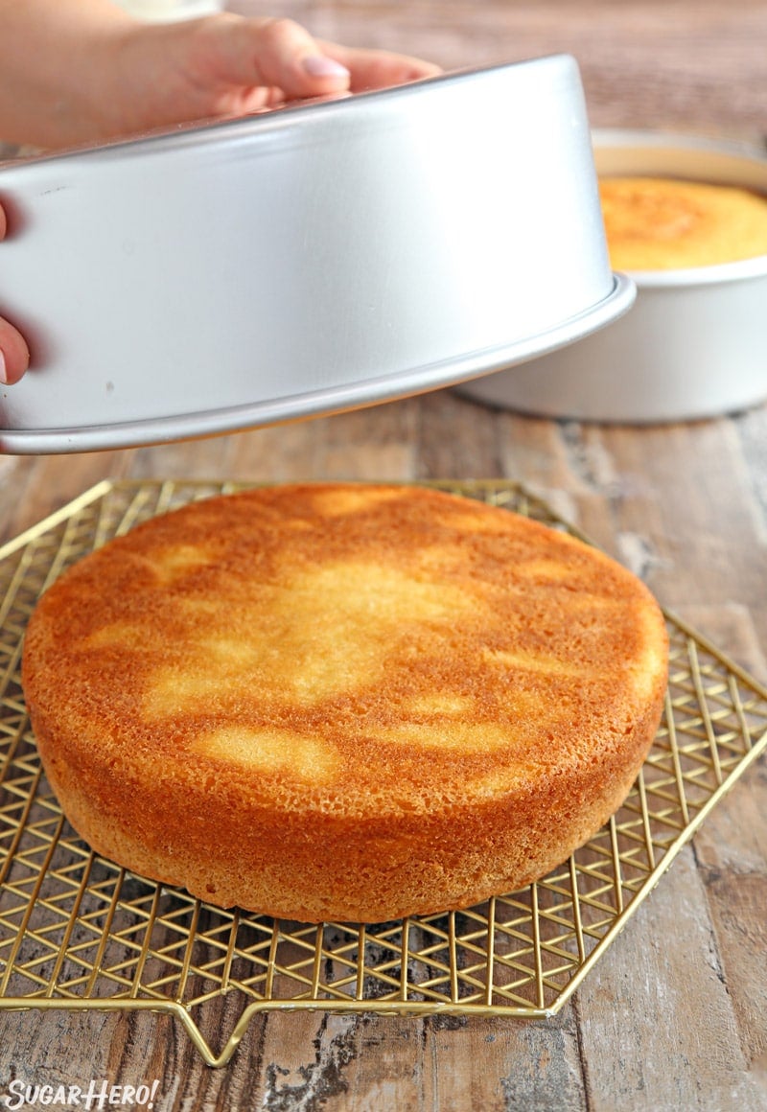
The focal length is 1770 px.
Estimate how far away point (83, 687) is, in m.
0.56
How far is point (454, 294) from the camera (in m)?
0.48
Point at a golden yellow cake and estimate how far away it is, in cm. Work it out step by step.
Pixel: (343, 697)
Endpoints: (28, 702), (663, 688)
Size in the image = √((663 - 28)² + (702 - 688)²) = 635 px
True size ≈ 20.0 cm
Depth = focal length · true size / size in the image = 1770 · 20.0 / 635 = 55.7 cm
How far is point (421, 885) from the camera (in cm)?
52.9
